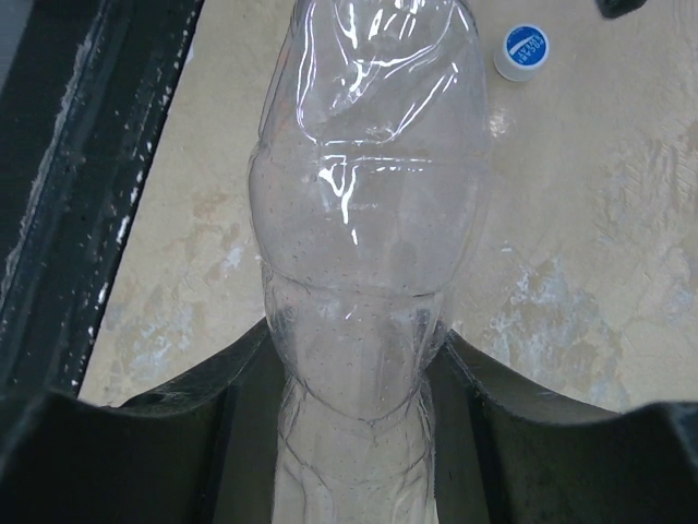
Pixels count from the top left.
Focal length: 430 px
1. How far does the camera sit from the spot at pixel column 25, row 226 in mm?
275 millimetres
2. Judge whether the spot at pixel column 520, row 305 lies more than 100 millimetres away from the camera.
yes
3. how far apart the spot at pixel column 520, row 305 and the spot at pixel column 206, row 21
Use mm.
280 millimetres
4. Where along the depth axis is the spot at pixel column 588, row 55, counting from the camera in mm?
273 millimetres
